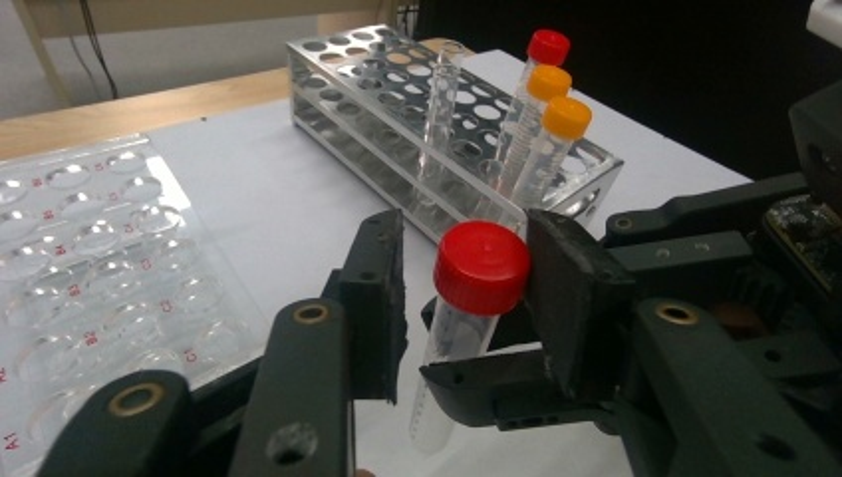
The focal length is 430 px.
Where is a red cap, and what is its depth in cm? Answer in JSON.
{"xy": [481, 273], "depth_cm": 9.5}
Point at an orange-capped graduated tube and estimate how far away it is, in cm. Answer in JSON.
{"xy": [564, 122], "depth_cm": 19.1}
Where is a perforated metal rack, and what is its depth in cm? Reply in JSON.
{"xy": [360, 70], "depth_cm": 31.4}
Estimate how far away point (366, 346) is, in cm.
7.9
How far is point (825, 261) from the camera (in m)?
0.11
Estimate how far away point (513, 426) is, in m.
0.11
